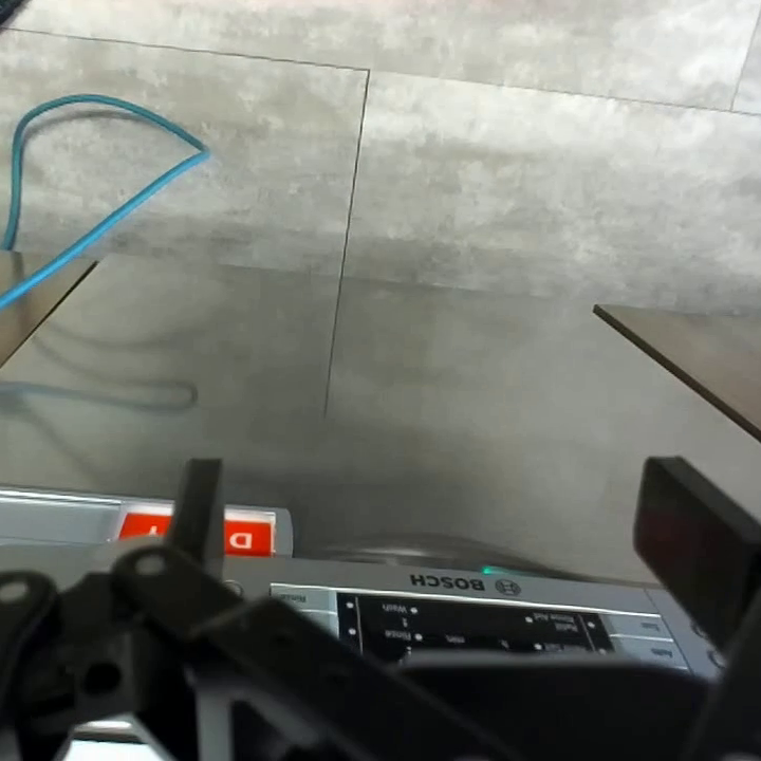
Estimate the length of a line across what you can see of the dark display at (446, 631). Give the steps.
Physical span: about 12.1 cm
Endpoints: (339, 626), (609, 640)
Apparent span = sqrt((609 - 339)^2 + (640 - 626)^2) = 270 px
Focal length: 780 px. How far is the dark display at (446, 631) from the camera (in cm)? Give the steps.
Depth = focal length * physical span / apparent span = 780 * 12.1 / 270 = 35.0 cm
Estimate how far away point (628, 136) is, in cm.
98.0
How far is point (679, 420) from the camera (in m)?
0.623
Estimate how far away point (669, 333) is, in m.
0.854
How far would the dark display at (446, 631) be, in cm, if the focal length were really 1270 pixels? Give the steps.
Depth = focal length * physical span / apparent span = 1270 * 12.1 / 270 = 56.9 cm
